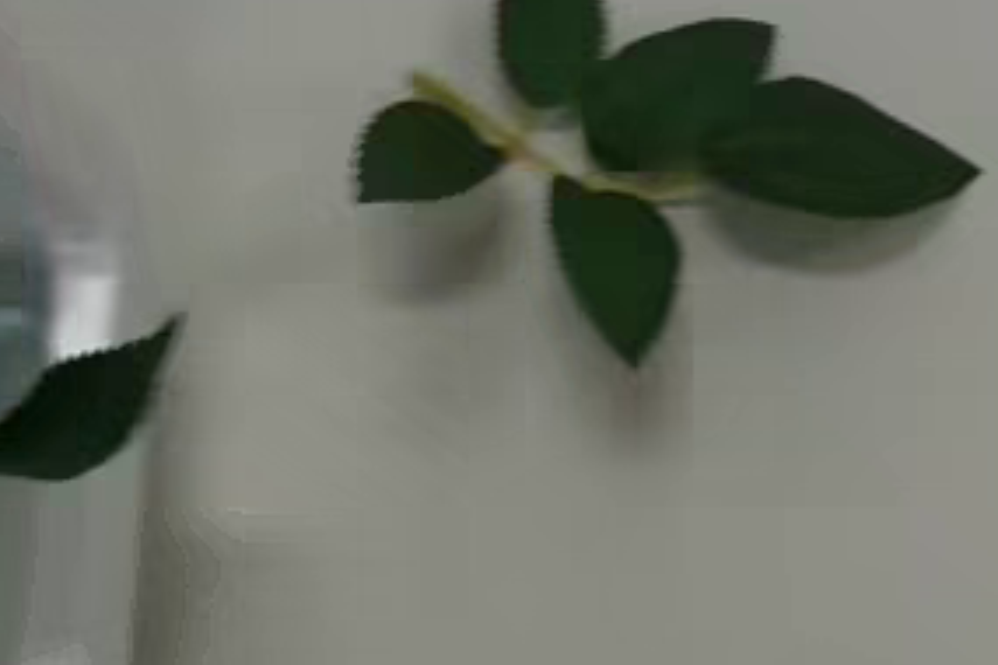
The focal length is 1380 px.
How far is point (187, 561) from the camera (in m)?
0.30
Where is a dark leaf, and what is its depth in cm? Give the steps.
Location: (803, 145)
Edges: (738, 124), (951, 194)
Span in pixels = √((951 − 738)² + (194 − 124)²) = 224 px
True span ≈ 5.8 cm
Depth = focal length × true span / span in pixels = 1380 × 5.8 / 224 = 35.7 cm
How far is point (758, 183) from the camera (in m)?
0.33
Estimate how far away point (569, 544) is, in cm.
31.5
